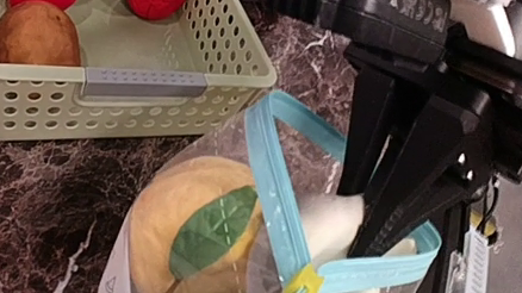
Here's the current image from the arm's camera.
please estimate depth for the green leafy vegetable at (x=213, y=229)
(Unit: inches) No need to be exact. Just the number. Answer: 6
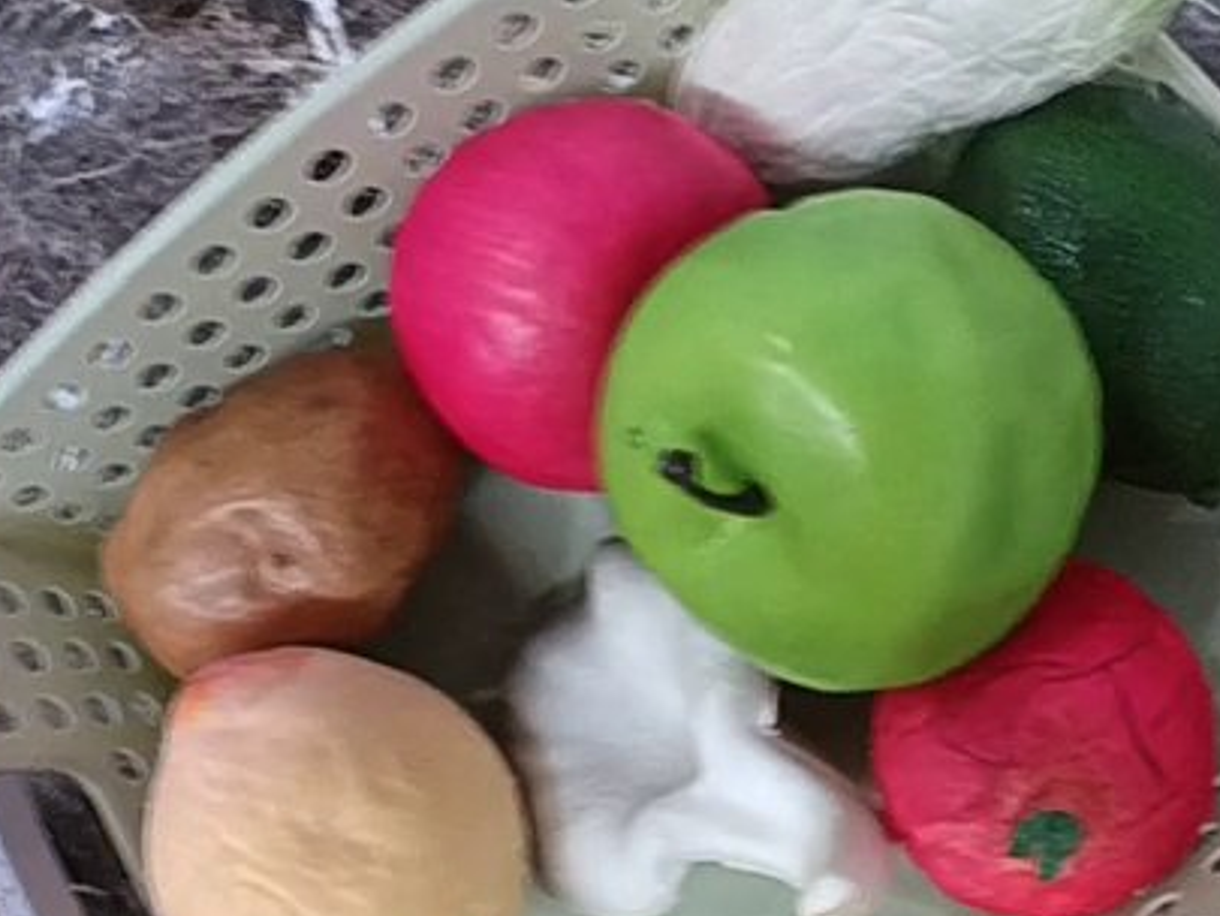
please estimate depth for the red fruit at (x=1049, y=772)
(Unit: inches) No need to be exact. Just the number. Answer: 6
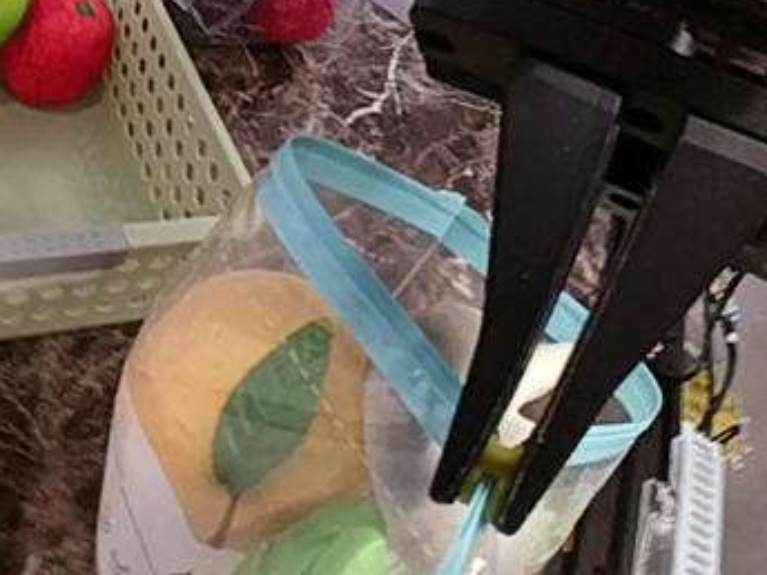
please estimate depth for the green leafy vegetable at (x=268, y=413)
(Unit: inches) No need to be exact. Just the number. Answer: 6
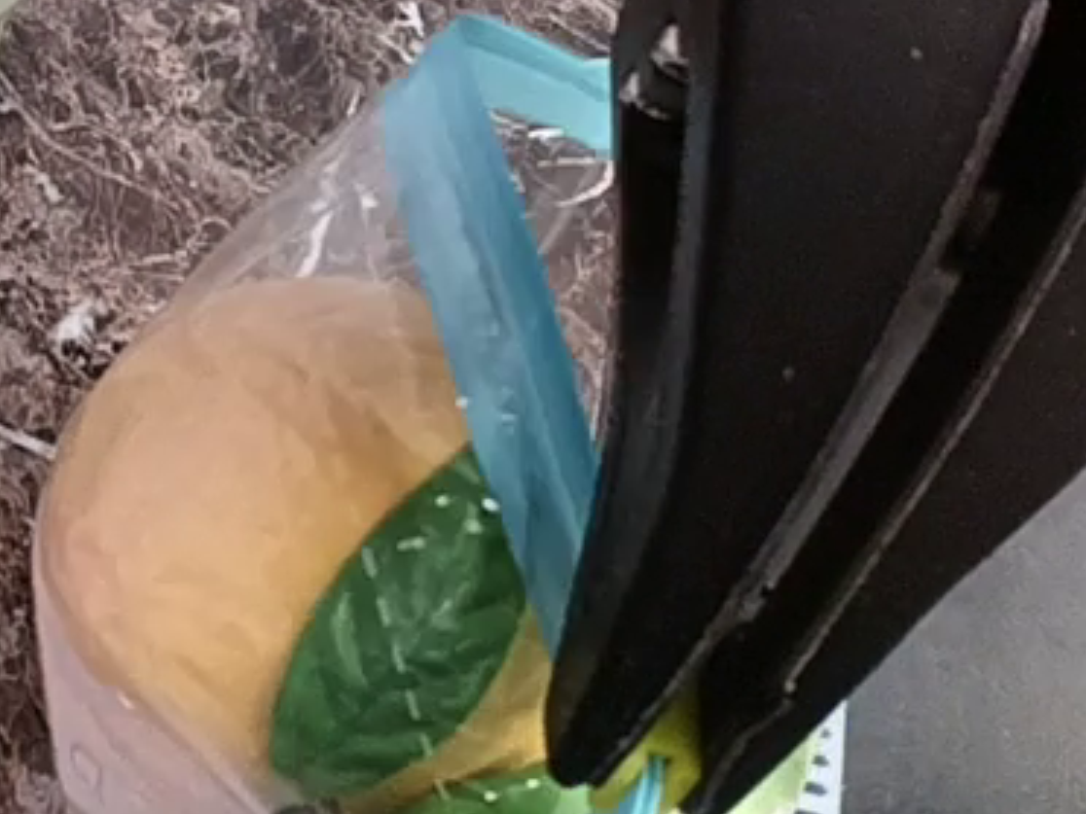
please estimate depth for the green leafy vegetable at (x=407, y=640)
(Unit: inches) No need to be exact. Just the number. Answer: 4
